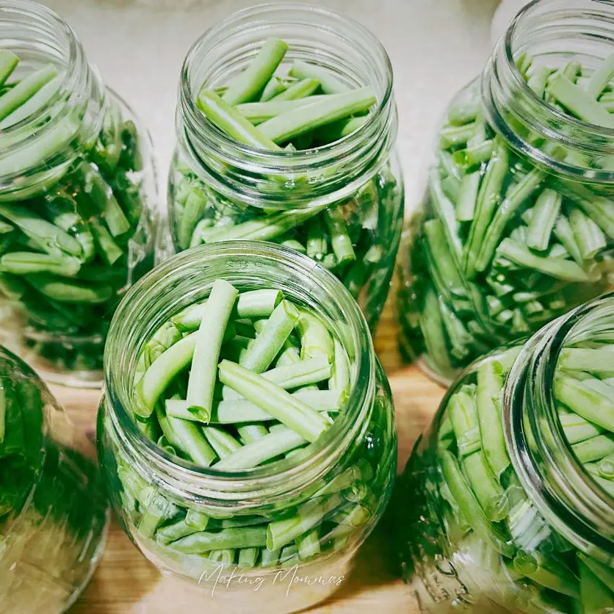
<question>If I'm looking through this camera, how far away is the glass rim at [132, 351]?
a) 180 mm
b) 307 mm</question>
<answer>b)</answer>
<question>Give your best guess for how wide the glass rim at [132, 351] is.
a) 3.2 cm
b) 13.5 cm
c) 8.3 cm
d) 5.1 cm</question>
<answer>c)</answer>
